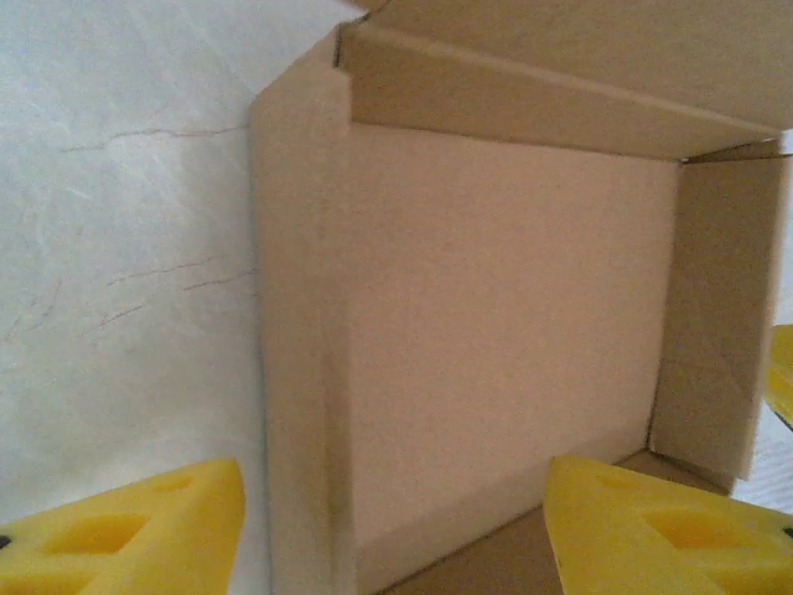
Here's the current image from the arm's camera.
Query: the box @ (x=518, y=201) less than 7.6 centimeters from the end effector fingertips
Yes or no?
Result: no
